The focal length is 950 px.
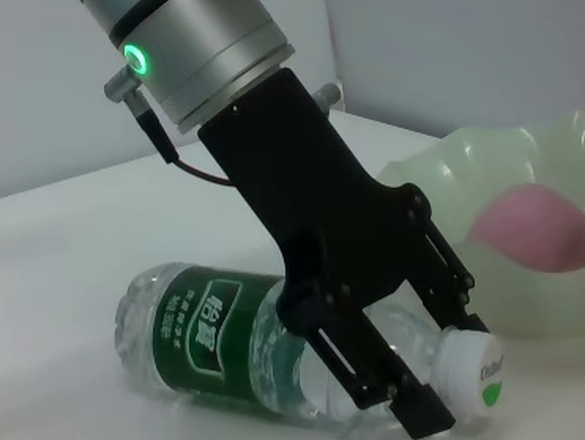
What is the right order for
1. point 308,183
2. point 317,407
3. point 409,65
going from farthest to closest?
point 409,65 → point 317,407 → point 308,183

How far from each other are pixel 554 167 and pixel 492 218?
0.376 feet

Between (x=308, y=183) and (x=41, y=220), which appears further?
(x=41, y=220)

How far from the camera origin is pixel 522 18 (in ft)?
2.210

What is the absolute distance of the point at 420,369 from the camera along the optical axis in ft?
1.261

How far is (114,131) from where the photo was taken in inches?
34.61

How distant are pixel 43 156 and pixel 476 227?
19.27 inches

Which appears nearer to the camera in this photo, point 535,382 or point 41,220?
point 535,382

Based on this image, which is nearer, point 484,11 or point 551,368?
point 551,368

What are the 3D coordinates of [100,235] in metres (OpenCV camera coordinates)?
(-0.141, 0.011, 0.699)

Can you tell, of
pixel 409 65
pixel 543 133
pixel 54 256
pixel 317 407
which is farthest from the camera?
pixel 409 65

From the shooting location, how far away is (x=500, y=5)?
2.269 feet

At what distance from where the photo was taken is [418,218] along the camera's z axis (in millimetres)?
365

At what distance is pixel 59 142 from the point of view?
861 mm

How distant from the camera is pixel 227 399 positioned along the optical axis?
430 millimetres

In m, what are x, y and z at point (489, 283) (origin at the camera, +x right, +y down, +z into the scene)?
(0.091, 0.029, 0.447)

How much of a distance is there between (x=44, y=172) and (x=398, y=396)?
0.581 m

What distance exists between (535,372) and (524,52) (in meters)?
0.317

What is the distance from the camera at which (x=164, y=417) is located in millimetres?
446

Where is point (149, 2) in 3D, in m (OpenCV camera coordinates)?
(-0.050, -0.076, 0.330)

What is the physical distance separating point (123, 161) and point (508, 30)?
15.12 inches

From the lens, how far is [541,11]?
0.652 m

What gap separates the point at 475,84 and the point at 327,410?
0.414m
